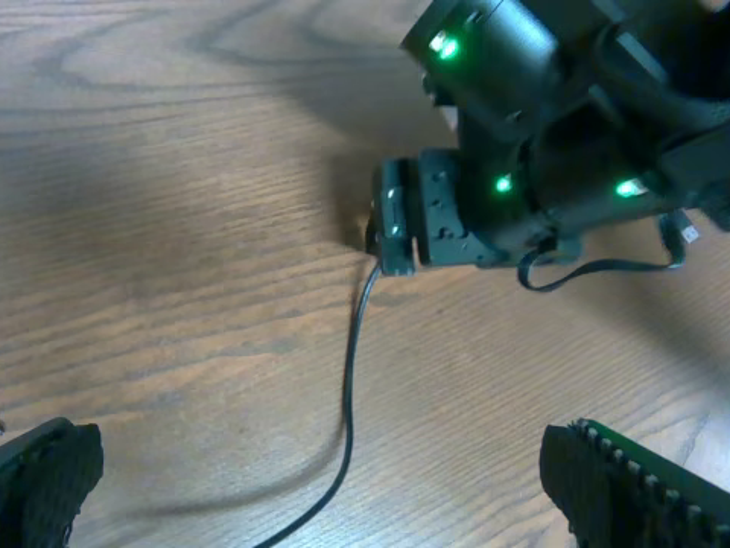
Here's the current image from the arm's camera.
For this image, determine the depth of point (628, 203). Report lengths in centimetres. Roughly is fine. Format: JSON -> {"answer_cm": 20}
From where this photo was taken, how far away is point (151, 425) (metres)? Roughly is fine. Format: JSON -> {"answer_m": 0.28}
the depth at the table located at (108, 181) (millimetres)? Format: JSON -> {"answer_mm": 320}
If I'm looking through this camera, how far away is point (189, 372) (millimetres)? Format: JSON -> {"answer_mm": 300}
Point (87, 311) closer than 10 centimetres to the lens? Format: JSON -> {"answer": false}
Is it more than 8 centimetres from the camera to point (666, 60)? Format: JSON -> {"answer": true}
